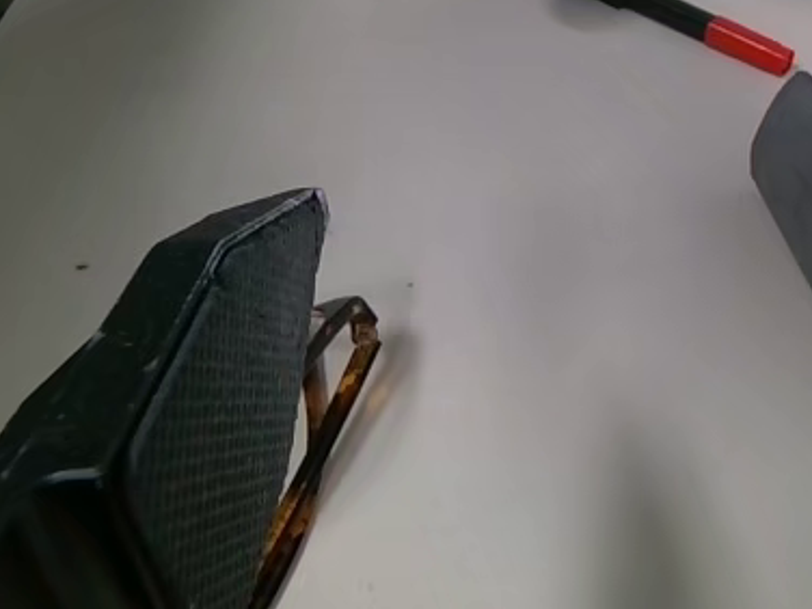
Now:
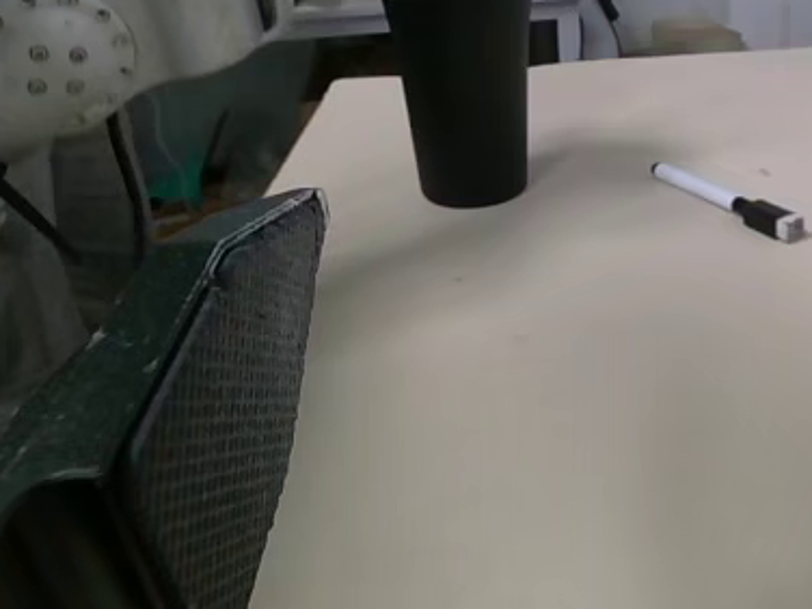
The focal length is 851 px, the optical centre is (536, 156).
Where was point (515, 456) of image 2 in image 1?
[378, 94]
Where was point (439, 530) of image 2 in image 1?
[306, 151]
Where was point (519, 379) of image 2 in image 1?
[384, 31]
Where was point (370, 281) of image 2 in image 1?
out of view
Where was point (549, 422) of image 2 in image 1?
[412, 67]
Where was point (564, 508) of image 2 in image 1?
[423, 136]
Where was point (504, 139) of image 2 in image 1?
out of view
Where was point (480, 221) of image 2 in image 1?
out of view
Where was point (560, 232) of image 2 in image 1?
out of view
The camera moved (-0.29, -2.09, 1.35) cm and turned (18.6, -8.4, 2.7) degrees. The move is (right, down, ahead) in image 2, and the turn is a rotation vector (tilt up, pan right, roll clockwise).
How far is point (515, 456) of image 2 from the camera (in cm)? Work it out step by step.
Same point in image 1: (378, 94)
Lens distortion: small
Without the rotation = (378, 94) rotated by (-18.6, 8.4, -2.7) degrees = (507, 379)
Parallax in y = 379 - 456 = -77 px
Pixels from centre = 379 - 156 = 223 px
Depth = (focal length · move down - pixels from centre · move ahead) / parallax = (851 · (-2.09) - 223 · 1.35) / (-77) = (-1778.59 - 301.05) / (-77) = -2079.64 / (-77) = 27.0 cm
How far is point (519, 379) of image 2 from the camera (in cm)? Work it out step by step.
Same point in image 1: (384, 31)
Lens distortion: small
Without the rotation = (384, 31) rotated by (-18.6, 8.4, -2.7) degrees = (512, 314)
Parallax in y = 314 - 379 = -65 px
Pixels from centre = 314 - 156 = 158 px
Depth = (focal length · move down - pixels from centre · move ahead) / parallax = (851 · (-2.09) - 158 · 1.35) / (-65) = (-1778.59 - 213.3) / (-65) = -1991.89 / (-65) = 30.6 cm
